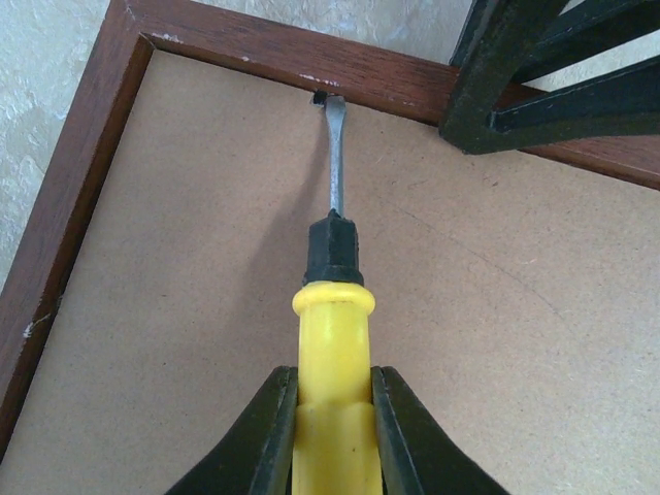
How far away does the screwdriver seen at x=332, y=352 sit from the point where this was shot?
A: 0.18 meters
B: 0.08 meters
C: 0.39 meters
B
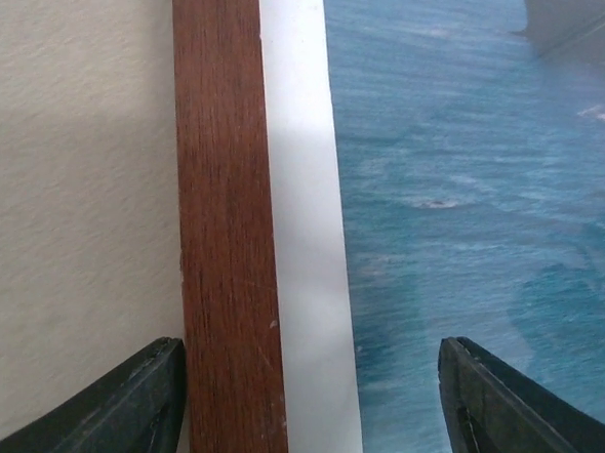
How far away does the wood strip seen at x=229, y=230 sit from the point where this was shot?
A: 0.12 meters
B: 0.08 meters
B
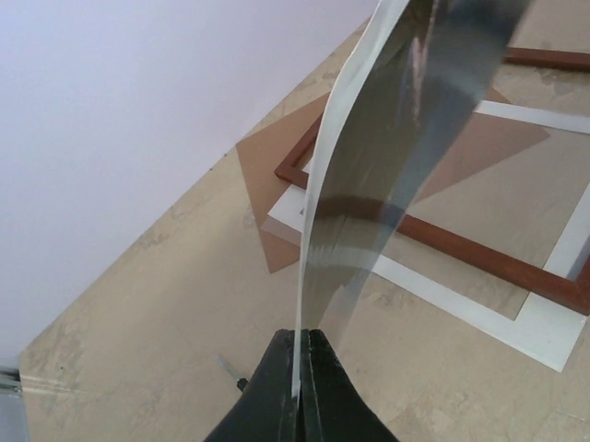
How far away does pixel x=464, y=168 sit from the point where this was shot?
A: 0.94 meters
B: 0.47 meters
B
